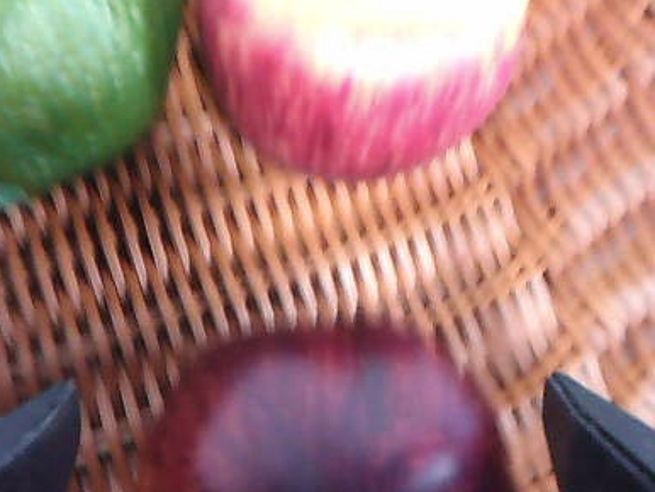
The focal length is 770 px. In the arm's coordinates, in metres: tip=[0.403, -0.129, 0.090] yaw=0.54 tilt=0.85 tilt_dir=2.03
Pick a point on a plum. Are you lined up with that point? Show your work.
Plum: at (328, 475)
Spot straight below the gripper: (321, 399)
Error right in the picture: about 0.000 m
Error up in the picture: about -0.014 m
Picture right, in the arm's axes = (cos(yaw), sin(yaw)) = (cos(0.54), sin(0.54)) = (0.858, 0.514)
Picture up, in the arm's axes = (-sin(yaw), cos(yaw)) = (-0.514, 0.858)
Move = error right * picture right + error up * picture up = 0.000 * (0.858, 0.514) + (-0.014) * (-0.514, 0.858) = (0.007, -0.012) m
Target = tip + move = (0.403, -0.129) + (0.007, -0.012) = (0.410, -0.141) m
Length of the move = sqrt(0.007^2 + (-0.012)^2) = 0.014 m
Lined up (within 0.02 m)? 0.014 < 0.02, so yes
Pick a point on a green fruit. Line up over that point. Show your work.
Green fruit: at (41, 4)
Spot straight below the gripper: (321, 399)
Error right in the picture: about -0.052 m
Error up in the picture: about 0.071 m
Picture right, in the arm's axes = (cos(yaw), sin(yaw)) = (cos(0.54), sin(0.54)) = (0.858, 0.514)
Picture up, in the arm's axes = (-sin(yaw), cos(yaw)) = (-0.514, 0.858)
Move = error right * picture right + error up * picture up = -0.052 * (0.858, 0.514) + 0.071 * (-0.514, 0.858) = (-0.081, 0.034) m
Target = tip + move = (0.403, -0.129) + (-0.081, 0.034) = (0.322, -0.095) m
Length of the move = sqrt((-0.081)^2 + 0.034^2) = 0.088 m
Already lined up (within 0.02 m)? 0.088 >= 0.02, so no
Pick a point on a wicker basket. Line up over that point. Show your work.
Wicker basket: at (640, 231)
Spot straight below the gripper: (321, 399)
Error right in the picture: about 0.074 m
Error up in the picture: about 0.044 m
Picture right, in the arm's axes = (cos(yaw), sin(yaw)) = (cos(0.54), sin(0.54)) = (0.858, 0.514)
Picture up, in the arm's axes = (-sin(yaw), cos(yaw)) = (-0.514, 0.858)
Move = error right * picture right + error up * picture up = 0.074 * (0.858, 0.514) + 0.044 * (-0.514, 0.858) = (0.041, 0.076) m
Target = tip + move = (0.403, -0.129) + (0.041, 0.076) = (0.444, -0.053) m
Length of the move = sqrt(0.041^2 + 0.076^2) = 0.086 m
Already lined up (within 0.02 m)? 0.086 >= 0.02, so no
